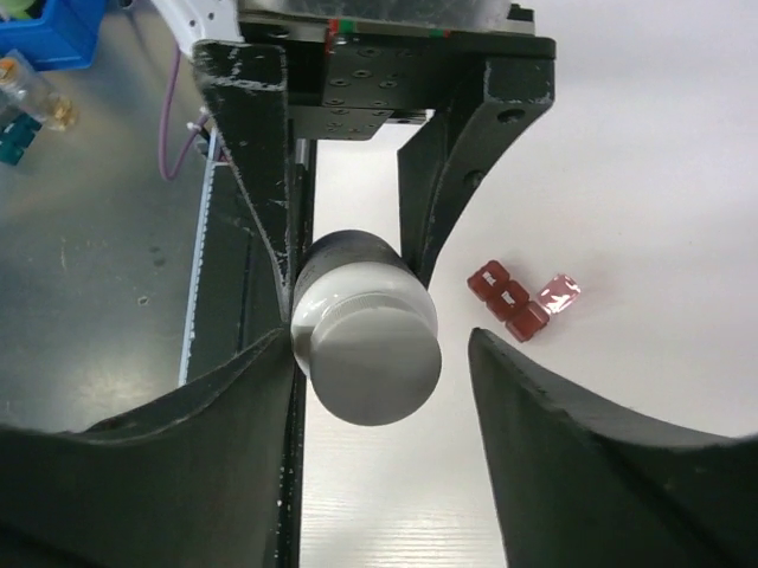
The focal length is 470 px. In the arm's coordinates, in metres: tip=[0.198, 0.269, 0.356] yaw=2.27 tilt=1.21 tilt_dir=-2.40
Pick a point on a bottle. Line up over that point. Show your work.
Bottle: at (364, 316)
Going straight down, the gripper lands at: (380, 339)
Offset right in the picture ≈ -0.002 m
Offset up in the picture ≈ 0.003 m
Picture right, in the arm's axes = (cos(yaw), sin(yaw)) = (cos(2.27), sin(2.27)) = (-0.644, 0.765)
Picture up, in the arm's axes = (-sin(yaw), cos(yaw)) = (-0.765, -0.644)
Move = offset right × picture right + offset up × picture up = -0.002 × (-0.644, 0.765) + 0.003 × (-0.765, -0.644) = (-0.001, -0.003) m
New position = tip + move = (0.198, 0.269) + (-0.001, -0.003) = (0.197, 0.266) m
Distance to move = √((-0.001)² + (-0.003)²) = 0.003 m
Lined up already (within 0.02 m)? 0.003 < 0.02, so yes
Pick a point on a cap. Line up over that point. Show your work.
Cap: at (374, 349)
Going straight down, the gripper lands at: (380, 339)
Offset right in the picture ≈ -0.001 m
Offset up in the picture ≈ -0.006 m
Picture right, in the arm's axes = (cos(yaw), sin(yaw)) = (cos(2.27), sin(2.27)) = (-0.644, 0.765)
Picture up, in the arm's axes = (-sin(yaw), cos(yaw)) = (-0.765, -0.644)
Move = offset right × picture right + offset up × picture up = -0.001 × (-0.644, 0.765) + (-0.006) × (-0.765, -0.644) = (0.005, 0.003) m
New position = tip + move = (0.198, 0.269) + (0.005, 0.003) = (0.203, 0.272) m
Distance to move = √(0.005² + 0.003²) = 0.006 m
Lined up already (within 0.02 m)? 0.006 < 0.02, so yes
